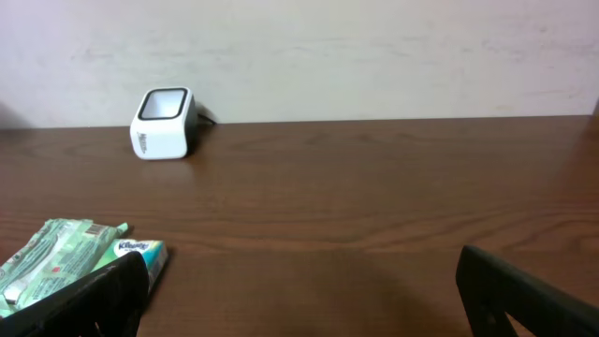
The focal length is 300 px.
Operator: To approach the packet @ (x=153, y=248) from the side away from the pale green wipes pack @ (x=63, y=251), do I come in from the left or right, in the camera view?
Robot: right
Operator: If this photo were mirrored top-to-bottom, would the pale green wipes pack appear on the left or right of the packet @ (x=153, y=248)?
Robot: left
